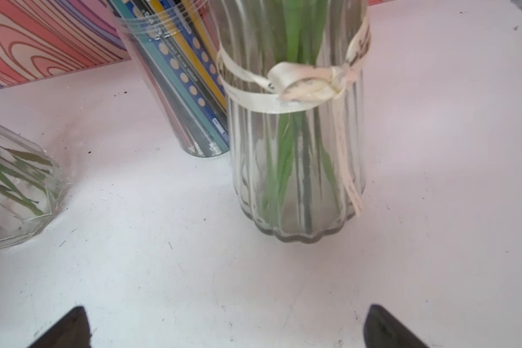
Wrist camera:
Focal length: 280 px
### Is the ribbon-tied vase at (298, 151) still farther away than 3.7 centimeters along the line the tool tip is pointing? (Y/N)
Y

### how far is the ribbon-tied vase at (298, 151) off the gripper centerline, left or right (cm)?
right: 3.7

